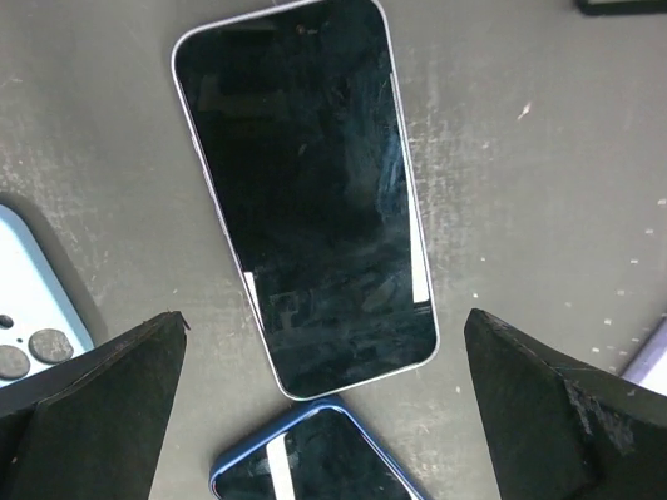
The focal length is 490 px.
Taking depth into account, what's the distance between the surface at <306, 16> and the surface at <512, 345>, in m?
0.12 m.
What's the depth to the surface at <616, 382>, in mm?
91 mm.
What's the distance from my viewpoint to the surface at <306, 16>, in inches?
6 in.
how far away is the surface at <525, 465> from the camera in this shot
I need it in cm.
10 cm.
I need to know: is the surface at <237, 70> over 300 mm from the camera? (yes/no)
No.
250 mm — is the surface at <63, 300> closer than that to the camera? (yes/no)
Yes.
